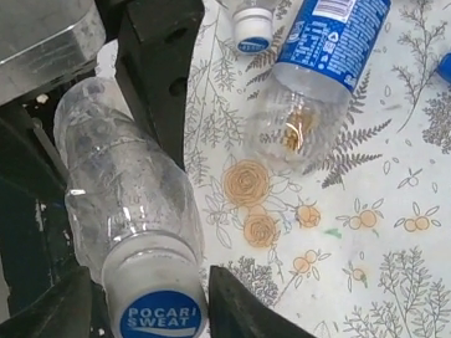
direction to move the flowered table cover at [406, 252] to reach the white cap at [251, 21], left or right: left
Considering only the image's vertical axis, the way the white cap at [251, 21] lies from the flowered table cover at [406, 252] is up.
